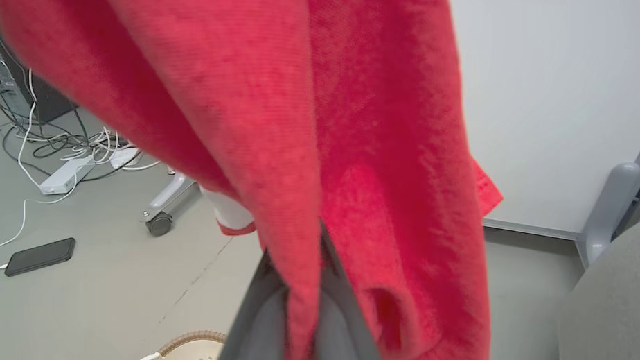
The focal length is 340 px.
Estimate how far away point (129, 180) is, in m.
1.110
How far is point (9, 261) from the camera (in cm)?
84.9
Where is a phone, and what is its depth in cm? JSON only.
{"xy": [39, 256], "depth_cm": 84.8}
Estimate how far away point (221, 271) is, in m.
0.753
